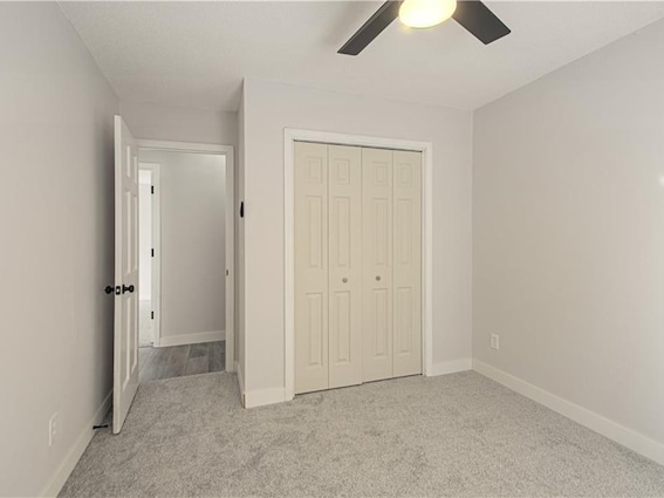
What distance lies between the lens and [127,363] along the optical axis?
2611 millimetres

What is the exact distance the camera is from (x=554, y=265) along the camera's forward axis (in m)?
2.53

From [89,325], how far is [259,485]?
4.52ft

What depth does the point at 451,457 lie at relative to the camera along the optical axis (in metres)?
2.00

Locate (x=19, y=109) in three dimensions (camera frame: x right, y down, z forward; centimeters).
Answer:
(-123, -55, 149)

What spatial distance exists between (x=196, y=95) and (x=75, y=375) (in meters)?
2.17

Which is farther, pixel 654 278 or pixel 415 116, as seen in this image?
pixel 415 116

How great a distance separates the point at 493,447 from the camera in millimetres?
2089

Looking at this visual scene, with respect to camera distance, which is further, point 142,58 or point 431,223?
point 431,223

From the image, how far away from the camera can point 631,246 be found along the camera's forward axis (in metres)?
2.05

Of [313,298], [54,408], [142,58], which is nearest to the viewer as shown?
[54,408]

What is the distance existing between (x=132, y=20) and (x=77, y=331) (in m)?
1.70

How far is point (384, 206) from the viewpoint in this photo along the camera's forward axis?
3108 millimetres

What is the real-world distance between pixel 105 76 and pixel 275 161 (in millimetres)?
1318

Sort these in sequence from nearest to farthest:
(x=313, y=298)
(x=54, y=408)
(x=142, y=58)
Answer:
(x=54, y=408), (x=142, y=58), (x=313, y=298)

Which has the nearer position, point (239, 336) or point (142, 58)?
point (142, 58)

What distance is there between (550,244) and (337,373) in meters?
1.88

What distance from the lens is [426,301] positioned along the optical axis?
3221mm

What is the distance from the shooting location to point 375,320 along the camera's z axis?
10.3 ft

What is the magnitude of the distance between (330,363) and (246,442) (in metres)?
0.95

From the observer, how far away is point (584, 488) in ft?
5.69

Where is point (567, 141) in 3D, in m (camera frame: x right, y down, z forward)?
(1.59, -0.73, 2.42)

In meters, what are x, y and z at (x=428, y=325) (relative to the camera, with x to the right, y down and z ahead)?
(0.85, 0.67, 3.23)
